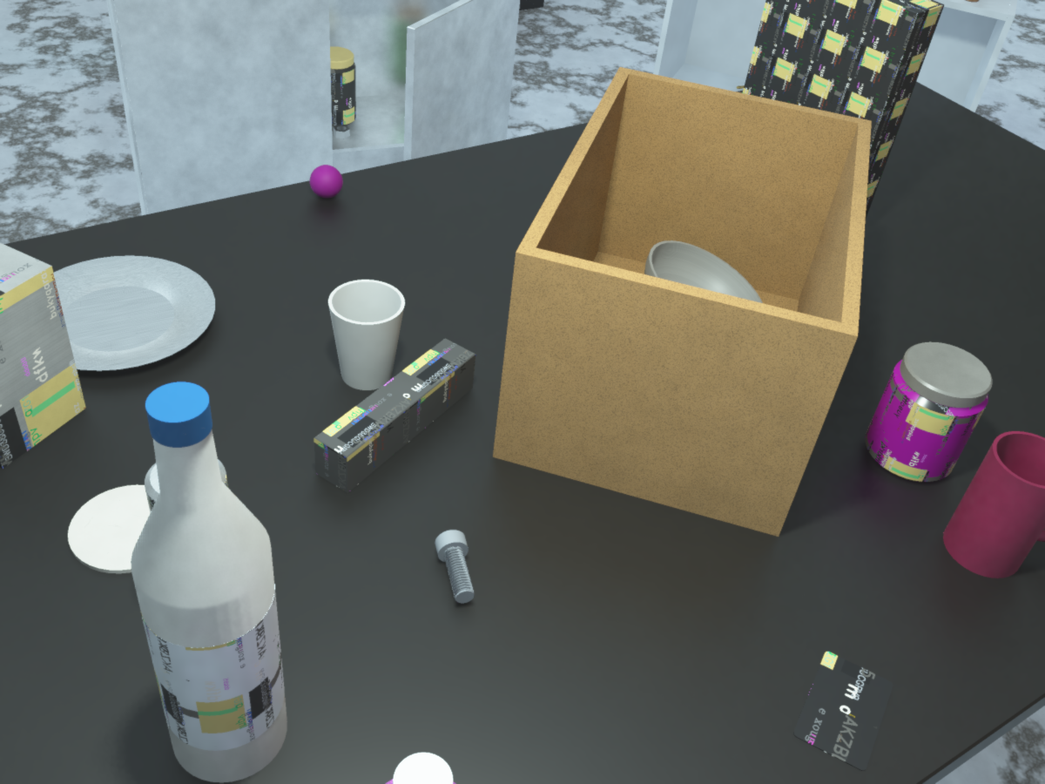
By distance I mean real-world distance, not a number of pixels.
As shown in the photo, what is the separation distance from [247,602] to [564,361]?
354 mm

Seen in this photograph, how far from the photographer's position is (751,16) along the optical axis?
81.34 inches

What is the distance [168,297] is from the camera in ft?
3.438

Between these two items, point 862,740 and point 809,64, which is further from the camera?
point 809,64

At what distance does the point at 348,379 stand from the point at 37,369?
0.878 feet

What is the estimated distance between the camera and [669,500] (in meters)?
0.898

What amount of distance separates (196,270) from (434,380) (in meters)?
0.336

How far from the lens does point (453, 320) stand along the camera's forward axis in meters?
1.075

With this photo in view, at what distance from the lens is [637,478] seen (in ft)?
2.931

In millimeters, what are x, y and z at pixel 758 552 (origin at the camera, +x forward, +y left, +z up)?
(872, -201, -136)

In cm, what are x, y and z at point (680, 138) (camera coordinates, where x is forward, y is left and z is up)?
(108.3, -16.7, 26.7)

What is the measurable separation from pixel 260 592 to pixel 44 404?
0.404 meters

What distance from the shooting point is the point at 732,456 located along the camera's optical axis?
2.781 ft

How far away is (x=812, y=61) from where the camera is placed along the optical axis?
3.831ft

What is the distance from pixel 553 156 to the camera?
4.485 feet

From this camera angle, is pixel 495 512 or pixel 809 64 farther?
pixel 809 64

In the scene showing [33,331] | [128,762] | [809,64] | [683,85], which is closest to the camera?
[128,762]
